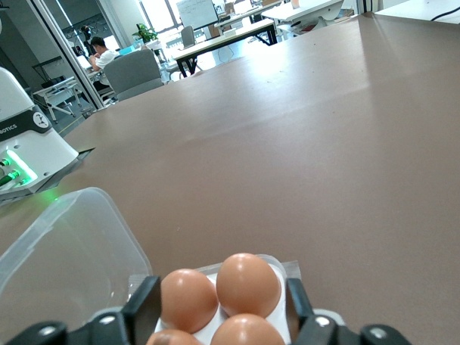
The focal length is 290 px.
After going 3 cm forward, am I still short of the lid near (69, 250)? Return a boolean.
false
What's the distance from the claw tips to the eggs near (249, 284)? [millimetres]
~23 mm
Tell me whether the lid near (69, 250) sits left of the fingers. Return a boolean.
true
